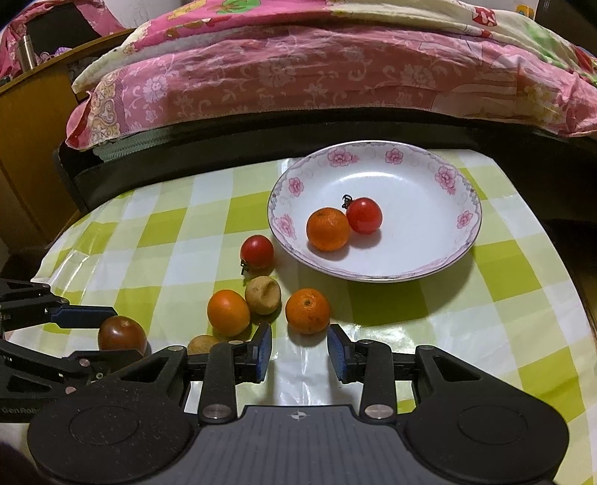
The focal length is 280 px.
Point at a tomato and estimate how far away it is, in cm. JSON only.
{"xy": [363, 214], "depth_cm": 21.4}
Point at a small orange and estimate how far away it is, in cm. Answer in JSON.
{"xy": [328, 228], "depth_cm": 20.8}
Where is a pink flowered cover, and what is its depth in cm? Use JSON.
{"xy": [252, 69], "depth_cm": 26.2}
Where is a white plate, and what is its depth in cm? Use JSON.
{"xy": [430, 206], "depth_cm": 23.7}
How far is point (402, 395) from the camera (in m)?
0.15
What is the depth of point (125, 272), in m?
0.26
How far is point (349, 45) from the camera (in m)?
0.24
